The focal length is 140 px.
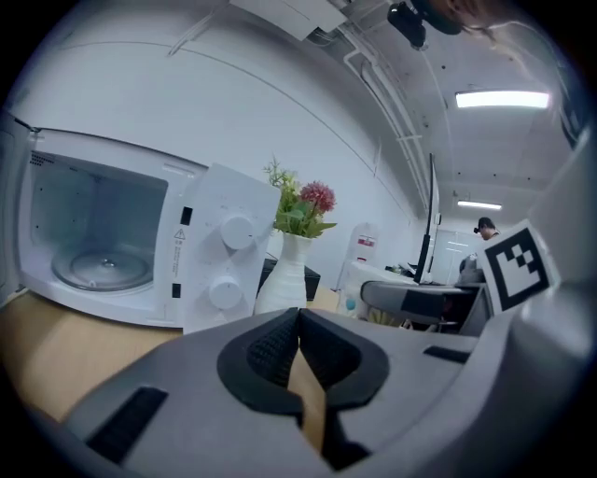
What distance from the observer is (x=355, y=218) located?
5.729ft

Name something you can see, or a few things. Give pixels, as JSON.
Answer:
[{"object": "open microwave", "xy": [104, 243]}, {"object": "glass turntable", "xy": [104, 270]}]

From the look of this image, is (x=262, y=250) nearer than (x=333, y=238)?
Yes

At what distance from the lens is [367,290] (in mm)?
130

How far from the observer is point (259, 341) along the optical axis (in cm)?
6.3

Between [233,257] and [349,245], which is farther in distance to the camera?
[349,245]

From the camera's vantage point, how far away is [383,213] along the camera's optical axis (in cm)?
225.2

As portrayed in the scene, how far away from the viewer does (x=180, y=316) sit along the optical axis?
0.15 m

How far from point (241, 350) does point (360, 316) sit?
136 millimetres

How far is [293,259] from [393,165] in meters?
3.23

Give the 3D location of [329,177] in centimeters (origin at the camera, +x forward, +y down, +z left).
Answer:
(137.2, -63.2, -33.4)

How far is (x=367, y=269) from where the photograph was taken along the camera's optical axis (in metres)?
0.15

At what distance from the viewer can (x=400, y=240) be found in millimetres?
3074

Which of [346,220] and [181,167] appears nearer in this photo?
[181,167]

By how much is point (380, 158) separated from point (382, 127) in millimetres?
663

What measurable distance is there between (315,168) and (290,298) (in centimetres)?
128.4

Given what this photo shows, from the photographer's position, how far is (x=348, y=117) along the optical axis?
4.724 ft

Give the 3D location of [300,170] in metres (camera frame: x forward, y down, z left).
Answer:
(1.157, -0.597, -0.030)
